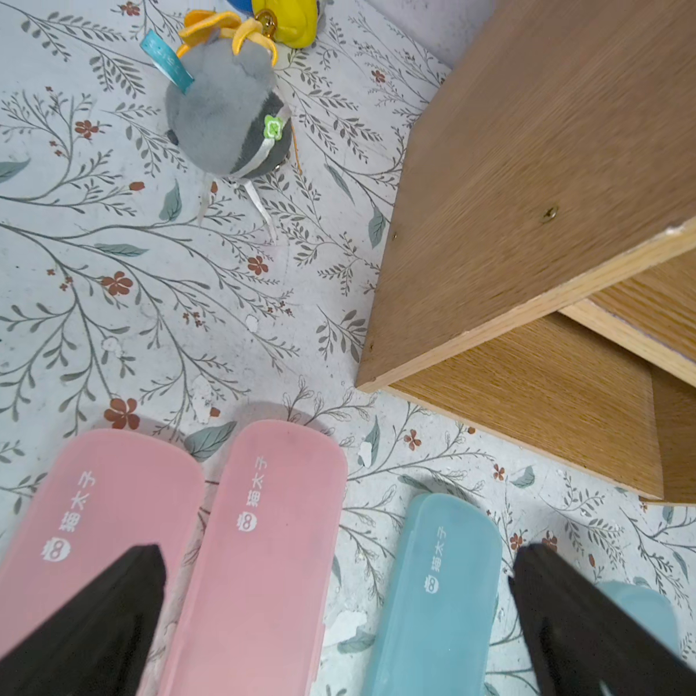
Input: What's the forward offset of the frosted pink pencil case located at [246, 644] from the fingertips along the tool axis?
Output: 50 mm forward.
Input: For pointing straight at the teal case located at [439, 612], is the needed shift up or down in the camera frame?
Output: That's a move down.
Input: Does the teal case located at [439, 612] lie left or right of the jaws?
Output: Right, I think.
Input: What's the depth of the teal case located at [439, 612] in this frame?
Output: I'd say 247 mm.
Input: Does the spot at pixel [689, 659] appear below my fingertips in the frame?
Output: Yes.
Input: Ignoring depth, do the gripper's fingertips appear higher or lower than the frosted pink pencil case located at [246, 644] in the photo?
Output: In the photo, the gripper's fingertips appear higher than the frosted pink pencil case located at [246, 644].
